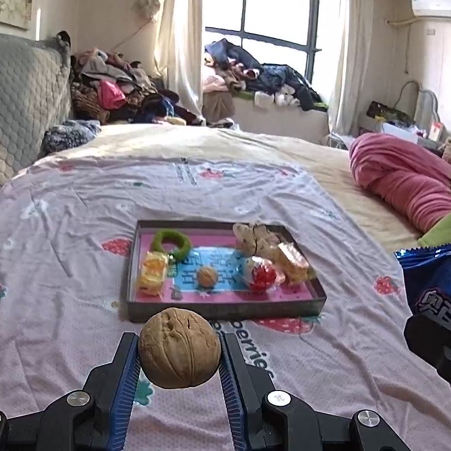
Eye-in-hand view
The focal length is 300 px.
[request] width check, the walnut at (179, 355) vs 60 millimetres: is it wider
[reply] No
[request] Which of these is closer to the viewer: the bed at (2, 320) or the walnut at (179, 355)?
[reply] It's the walnut.
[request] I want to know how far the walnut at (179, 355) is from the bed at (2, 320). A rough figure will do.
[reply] About 37 centimetres.
